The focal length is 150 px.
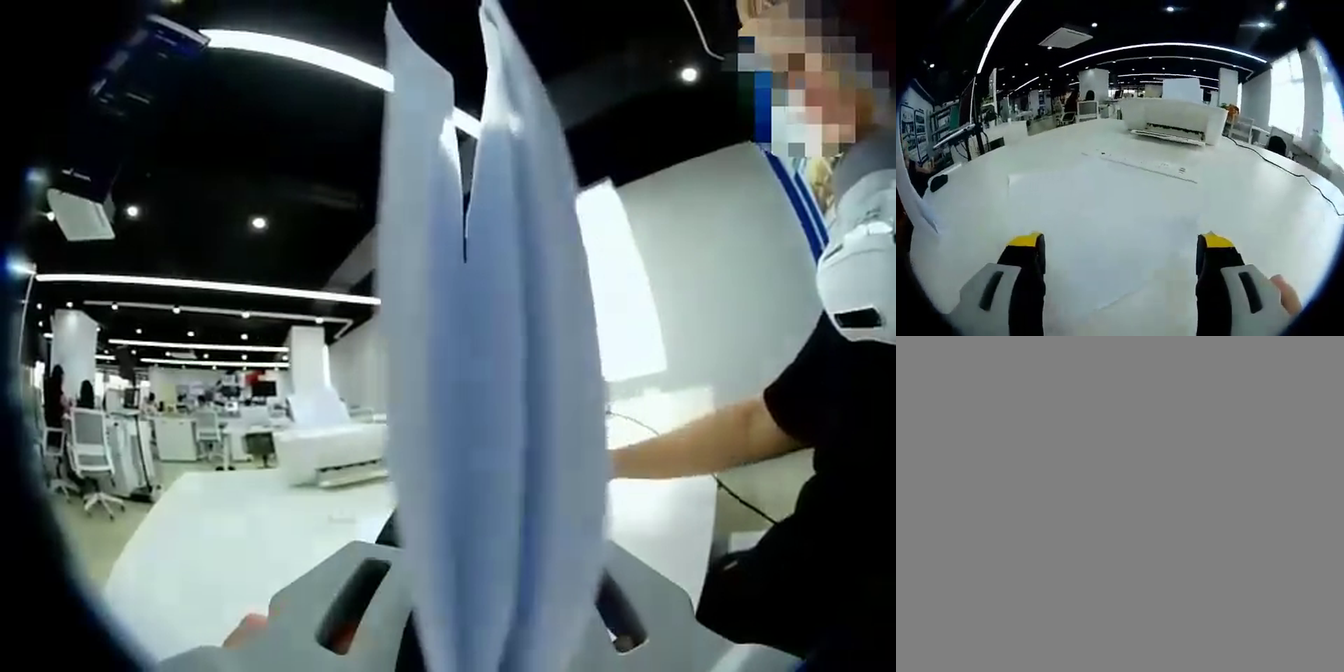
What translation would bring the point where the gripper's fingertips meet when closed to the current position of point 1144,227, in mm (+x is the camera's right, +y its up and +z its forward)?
(17, -13, 35)

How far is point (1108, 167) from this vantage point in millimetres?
308

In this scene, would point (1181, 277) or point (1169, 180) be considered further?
point (1169, 180)

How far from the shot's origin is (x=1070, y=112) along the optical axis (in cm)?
325.8

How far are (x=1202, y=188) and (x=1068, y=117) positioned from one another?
370.5cm

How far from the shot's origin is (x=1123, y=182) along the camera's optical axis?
0.255 m

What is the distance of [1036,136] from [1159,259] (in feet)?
2.359

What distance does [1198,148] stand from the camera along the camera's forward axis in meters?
0.436

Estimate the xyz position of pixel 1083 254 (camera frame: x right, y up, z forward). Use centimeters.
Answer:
(-3.8, -8.6, 12.8)

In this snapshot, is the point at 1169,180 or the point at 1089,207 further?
the point at 1169,180

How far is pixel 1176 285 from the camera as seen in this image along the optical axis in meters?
0.093

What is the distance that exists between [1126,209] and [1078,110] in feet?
10.090

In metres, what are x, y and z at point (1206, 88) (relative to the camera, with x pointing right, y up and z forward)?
(3.482, 3.299, 4.553)

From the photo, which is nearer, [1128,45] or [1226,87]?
[1128,45]

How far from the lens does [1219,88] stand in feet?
12.388

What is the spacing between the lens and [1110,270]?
0.113 meters

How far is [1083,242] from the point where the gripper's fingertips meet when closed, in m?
0.058

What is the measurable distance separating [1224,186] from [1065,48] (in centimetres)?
490.7

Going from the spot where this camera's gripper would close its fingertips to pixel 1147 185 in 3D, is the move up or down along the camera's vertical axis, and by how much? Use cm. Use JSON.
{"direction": "up", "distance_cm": 2.9}

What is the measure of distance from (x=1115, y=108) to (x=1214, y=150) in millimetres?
3437

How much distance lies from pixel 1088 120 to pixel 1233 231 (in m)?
3.168

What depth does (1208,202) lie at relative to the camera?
0.195m

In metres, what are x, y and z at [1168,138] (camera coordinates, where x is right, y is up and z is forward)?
(0.157, 0.104, 0.457)

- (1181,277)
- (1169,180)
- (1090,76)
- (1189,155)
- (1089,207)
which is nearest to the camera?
(1181,277)

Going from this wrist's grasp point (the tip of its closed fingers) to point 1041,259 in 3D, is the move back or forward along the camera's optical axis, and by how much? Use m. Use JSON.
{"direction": "back", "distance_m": 0.052}

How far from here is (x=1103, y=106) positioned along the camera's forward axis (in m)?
3.272

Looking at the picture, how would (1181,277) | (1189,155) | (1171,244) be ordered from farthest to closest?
(1189,155), (1171,244), (1181,277)
